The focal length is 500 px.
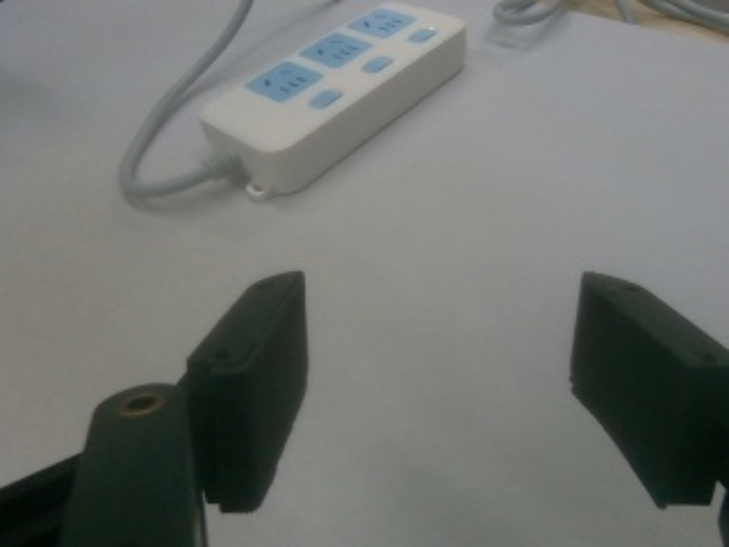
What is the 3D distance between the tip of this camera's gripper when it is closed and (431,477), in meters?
0.081

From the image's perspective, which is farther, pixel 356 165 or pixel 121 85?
pixel 121 85

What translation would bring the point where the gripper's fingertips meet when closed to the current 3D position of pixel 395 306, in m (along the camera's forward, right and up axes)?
(0.098, -0.003, -0.007)

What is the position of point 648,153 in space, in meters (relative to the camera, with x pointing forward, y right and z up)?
(0.252, 0.151, 0.064)

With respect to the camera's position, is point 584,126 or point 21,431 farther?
point 584,126

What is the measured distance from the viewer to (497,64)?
0.326 m

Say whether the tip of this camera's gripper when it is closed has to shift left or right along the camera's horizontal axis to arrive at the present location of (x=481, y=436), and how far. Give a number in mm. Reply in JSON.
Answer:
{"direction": "right", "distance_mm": 24}

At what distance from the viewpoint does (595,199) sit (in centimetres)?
23.5

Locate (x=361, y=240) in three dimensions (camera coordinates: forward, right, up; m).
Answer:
(0.237, -0.001, 0.016)

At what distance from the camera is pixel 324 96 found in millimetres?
266

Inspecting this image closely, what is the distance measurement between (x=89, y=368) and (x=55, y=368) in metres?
0.015

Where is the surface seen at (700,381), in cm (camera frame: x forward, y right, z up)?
(6.5, 4.6, -1.5)

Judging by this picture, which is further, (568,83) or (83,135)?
(83,135)

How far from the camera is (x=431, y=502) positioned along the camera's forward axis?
0.521 ft

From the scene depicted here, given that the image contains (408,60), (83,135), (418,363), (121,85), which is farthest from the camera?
(121,85)

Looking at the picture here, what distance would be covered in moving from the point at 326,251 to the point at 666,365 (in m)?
0.178

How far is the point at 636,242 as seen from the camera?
0.215 metres

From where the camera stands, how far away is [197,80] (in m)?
0.358

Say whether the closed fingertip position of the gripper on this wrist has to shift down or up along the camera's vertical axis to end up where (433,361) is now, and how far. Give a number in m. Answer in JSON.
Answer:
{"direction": "down", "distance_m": 0.028}

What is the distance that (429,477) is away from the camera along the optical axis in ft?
0.536

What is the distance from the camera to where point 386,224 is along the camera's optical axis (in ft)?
0.794

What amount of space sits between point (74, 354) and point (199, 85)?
215 millimetres

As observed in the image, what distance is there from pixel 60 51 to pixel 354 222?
1.097 feet

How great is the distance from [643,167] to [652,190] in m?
0.018

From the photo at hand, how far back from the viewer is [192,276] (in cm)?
23.5

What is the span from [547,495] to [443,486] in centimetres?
3.4

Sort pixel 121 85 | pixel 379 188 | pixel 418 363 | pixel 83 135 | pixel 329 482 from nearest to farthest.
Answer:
pixel 329 482 → pixel 418 363 → pixel 379 188 → pixel 83 135 → pixel 121 85
